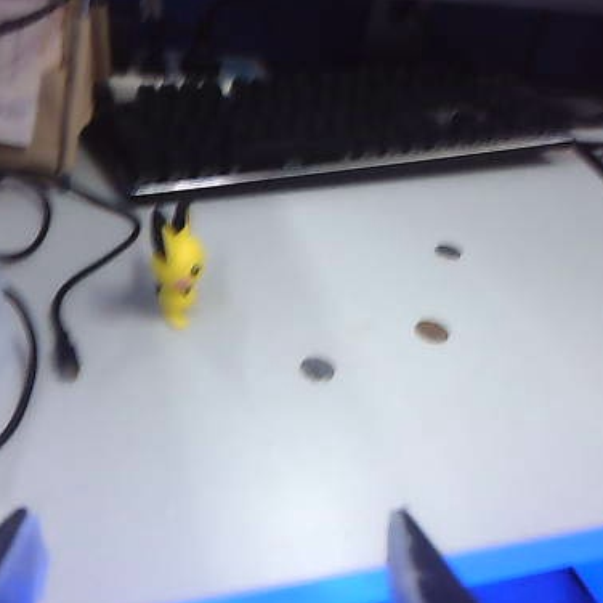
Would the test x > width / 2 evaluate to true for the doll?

no

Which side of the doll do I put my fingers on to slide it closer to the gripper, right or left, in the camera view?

left

